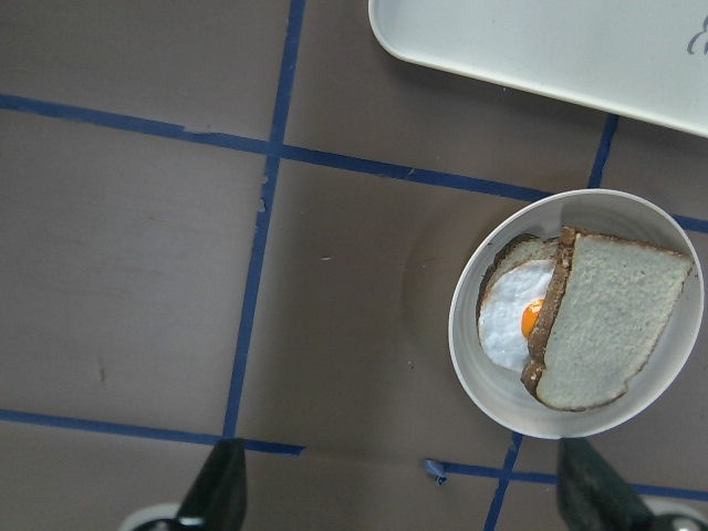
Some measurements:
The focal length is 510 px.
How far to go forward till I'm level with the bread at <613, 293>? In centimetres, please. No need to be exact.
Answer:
21
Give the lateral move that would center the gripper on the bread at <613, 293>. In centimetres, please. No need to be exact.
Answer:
17 to the right
